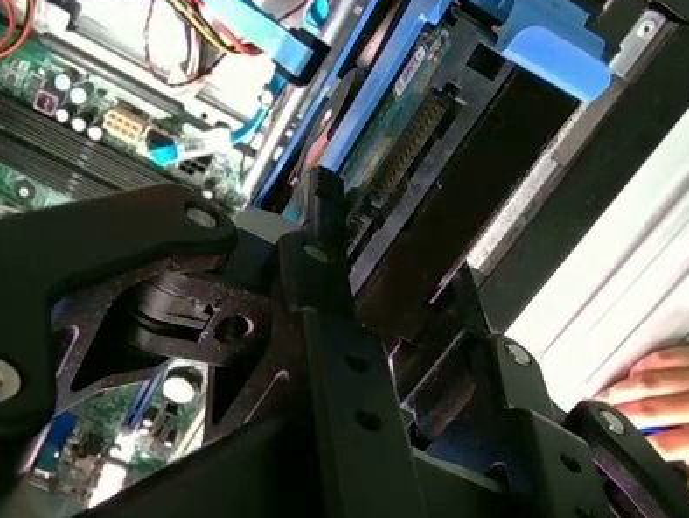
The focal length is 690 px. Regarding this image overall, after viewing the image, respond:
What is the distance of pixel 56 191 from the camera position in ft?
1.266

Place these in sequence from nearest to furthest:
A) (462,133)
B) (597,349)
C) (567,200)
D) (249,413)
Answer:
(249,413)
(462,133)
(567,200)
(597,349)

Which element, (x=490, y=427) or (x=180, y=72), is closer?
(x=490, y=427)

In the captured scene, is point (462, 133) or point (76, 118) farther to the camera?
point (76, 118)

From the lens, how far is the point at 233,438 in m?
0.081

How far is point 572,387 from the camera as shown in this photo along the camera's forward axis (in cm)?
47.6

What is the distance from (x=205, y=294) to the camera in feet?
0.357

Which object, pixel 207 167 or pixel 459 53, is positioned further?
pixel 207 167

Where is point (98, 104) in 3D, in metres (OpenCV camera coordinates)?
(-0.129, -0.081, 0.363)

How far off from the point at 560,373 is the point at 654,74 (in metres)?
0.300

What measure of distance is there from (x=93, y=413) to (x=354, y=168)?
1.212 ft

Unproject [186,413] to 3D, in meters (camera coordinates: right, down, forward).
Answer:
(-0.105, 0.103, 0.454)

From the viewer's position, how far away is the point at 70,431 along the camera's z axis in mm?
459

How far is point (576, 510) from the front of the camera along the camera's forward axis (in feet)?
0.284

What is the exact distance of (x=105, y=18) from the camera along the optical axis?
1.166 feet

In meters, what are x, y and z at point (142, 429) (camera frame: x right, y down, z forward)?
(-0.135, 0.114, 0.455)

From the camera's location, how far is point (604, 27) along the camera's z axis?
0.207 m

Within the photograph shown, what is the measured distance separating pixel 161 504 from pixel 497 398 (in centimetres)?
6.3

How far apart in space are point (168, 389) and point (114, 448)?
7.2 cm

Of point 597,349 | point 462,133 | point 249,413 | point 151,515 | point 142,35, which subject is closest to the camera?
point 151,515

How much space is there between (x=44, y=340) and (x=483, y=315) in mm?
91

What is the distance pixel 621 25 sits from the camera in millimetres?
206

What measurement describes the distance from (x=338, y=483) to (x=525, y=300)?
180 mm
